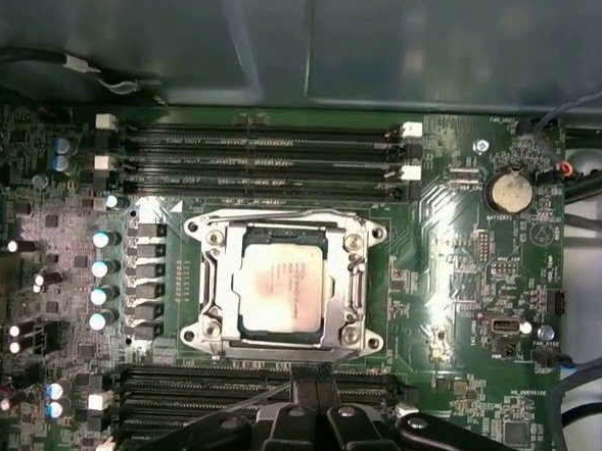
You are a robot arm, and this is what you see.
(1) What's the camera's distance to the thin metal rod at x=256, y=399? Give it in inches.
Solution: 8 inches, roughly.
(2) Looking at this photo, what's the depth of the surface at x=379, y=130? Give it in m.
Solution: It's roughly 0.21 meters from the lens.
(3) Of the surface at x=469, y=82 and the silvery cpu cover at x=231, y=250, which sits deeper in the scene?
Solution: The silvery cpu cover at x=231, y=250, it's more distant.
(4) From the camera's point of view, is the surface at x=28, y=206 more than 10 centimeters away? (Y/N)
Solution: Y.
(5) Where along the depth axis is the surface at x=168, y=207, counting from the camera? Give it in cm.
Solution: It's about 21 centimeters away.
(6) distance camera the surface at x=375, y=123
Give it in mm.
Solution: Maybe 207 millimeters.
